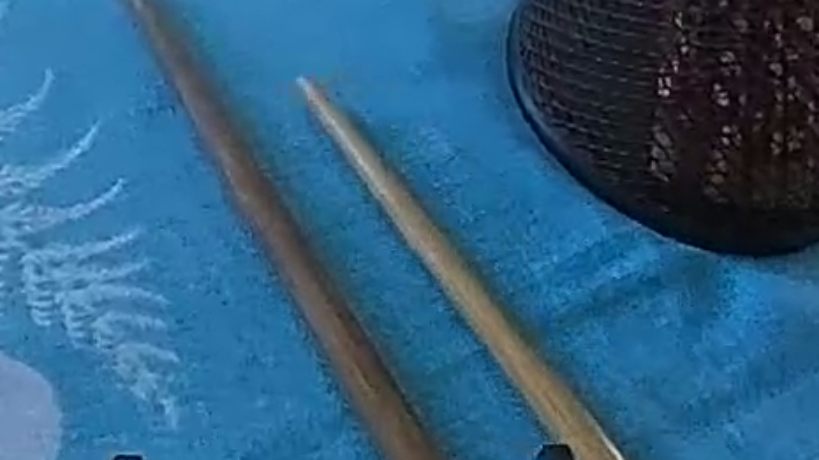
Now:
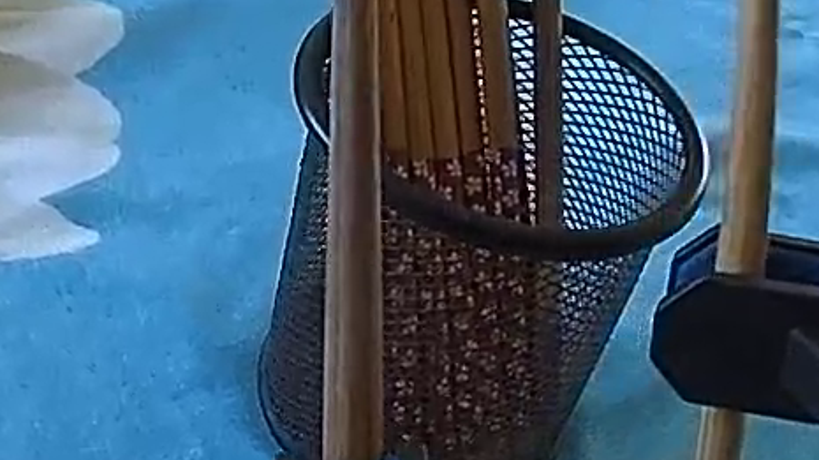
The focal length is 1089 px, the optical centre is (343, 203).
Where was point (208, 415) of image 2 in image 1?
[452, 105]
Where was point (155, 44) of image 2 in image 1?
out of view
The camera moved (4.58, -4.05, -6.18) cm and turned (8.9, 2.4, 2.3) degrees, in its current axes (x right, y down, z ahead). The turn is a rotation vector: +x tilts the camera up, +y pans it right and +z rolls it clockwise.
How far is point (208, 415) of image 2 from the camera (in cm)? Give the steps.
Same point in image 1: (452, 105)
Lens distortion: small
Corrected for the turn = (452, 105) rotated by (-8.9, -2.4, -2.3) degrees = (405, 271)
Parallax in x = 405 - 208 = 197 px
Pixels from centre = 405 - 343 = 62 px
Depth = (focal length × move right - pixels from centre × move ahead) / parallax = (1089 × 4.58 - 62 × (-6.18)) / 197 = (4987.62 - (-383.16)) / 197 = 5370.78 / 197 = 27.3 cm
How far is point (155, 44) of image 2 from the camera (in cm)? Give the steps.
Same point in image 1: out of view, so can't triangulate
Depth ≈ 37.4 cm
